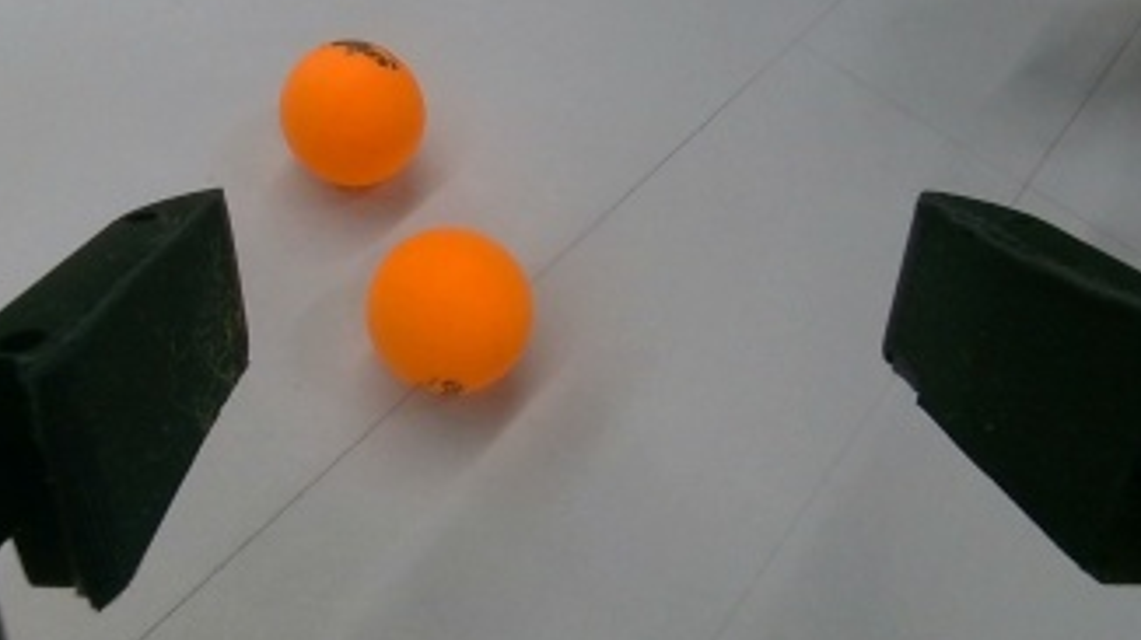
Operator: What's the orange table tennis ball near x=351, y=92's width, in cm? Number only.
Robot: 3.7
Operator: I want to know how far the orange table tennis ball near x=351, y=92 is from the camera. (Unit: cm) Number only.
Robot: 19.8
